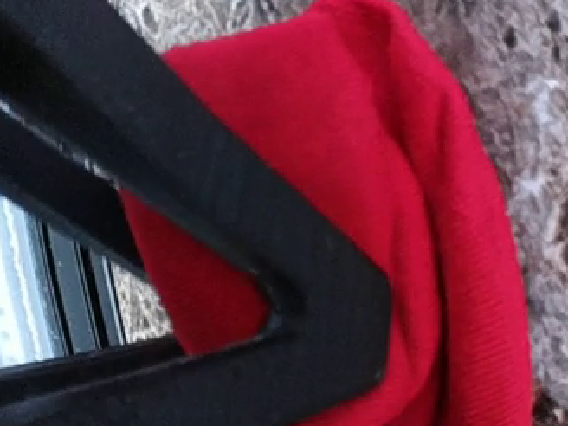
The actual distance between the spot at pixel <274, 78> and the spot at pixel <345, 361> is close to 3.7 centimetres.
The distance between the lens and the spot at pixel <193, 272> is 7.2 centimetres.
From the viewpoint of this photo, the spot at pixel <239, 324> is 7.1 centimetres away.
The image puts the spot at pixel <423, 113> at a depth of 7.4 centimetres.
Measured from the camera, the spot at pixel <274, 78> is 7.7 centimetres away.
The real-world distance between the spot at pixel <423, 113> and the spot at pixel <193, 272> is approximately 3.5 centimetres.
